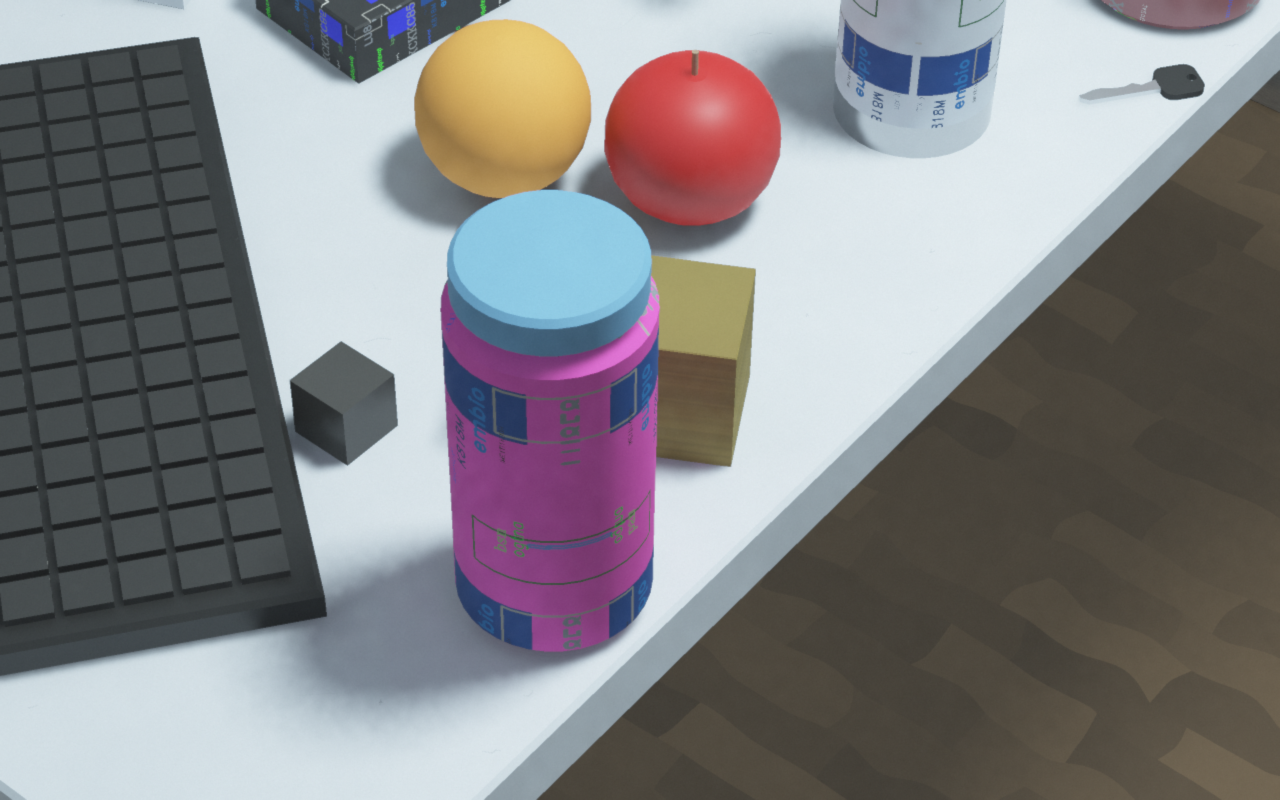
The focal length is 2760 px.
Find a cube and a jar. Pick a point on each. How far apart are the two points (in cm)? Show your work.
Cube: at (344, 402), depth ≈ 93.9 cm
Jar: at (551, 418), depth ≈ 81.2 cm
Gap across the image ≈ 7.5 cm
Depth gap = 93.9 − 81.2 = 12.7 cm
Straight-line distance = √(gap across the image² + depth gap²) = √(7.5² + 12.7²) = 14.7 cm
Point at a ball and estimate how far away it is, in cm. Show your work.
Position in the image: (502, 108)
Opposite edges: (414, 108), (590, 108)
Apparent size = 590 − 414 = 176 px
Actual size ≈ 6.5 cm
Depth = focal length × actual size ÷ apparent size = 2760 × 6.5 ÷ 176 = 101.9 cm
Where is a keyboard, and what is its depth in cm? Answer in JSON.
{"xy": [134, 372], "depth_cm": 96.0}
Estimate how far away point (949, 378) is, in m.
1.013
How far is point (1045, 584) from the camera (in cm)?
200.4
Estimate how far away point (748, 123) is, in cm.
100.5
